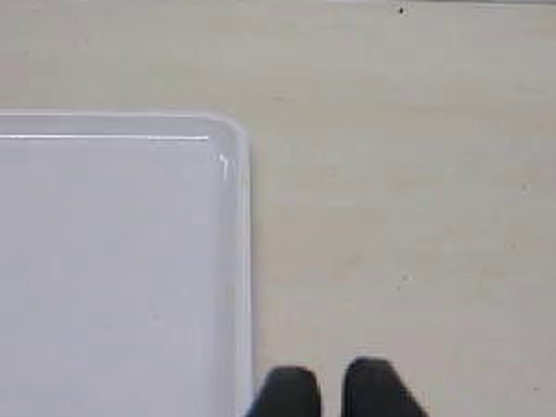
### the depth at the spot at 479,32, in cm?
68

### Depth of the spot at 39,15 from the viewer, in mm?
670

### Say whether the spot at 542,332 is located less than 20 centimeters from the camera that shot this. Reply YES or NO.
NO.

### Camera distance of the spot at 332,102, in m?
0.58

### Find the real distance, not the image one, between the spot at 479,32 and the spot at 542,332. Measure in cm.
33

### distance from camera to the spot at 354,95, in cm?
59

